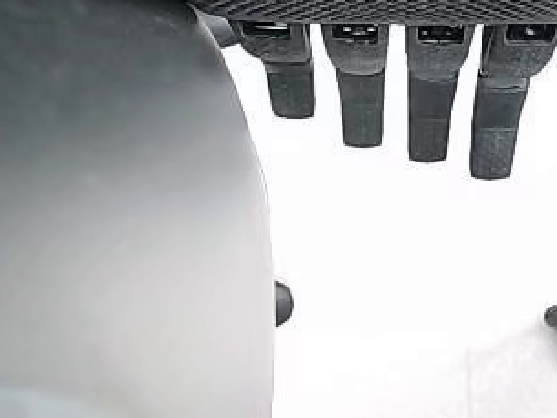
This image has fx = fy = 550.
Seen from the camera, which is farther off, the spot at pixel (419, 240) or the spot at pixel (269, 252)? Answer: spot at pixel (419, 240)
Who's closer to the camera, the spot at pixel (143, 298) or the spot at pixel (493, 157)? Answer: spot at pixel (143, 298)
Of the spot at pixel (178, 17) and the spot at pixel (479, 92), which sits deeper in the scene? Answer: spot at pixel (479, 92)
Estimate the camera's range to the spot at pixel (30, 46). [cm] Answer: 7.5
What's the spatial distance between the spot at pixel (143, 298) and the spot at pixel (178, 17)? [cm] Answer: 4.4
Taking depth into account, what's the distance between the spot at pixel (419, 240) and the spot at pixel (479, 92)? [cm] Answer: 57.4
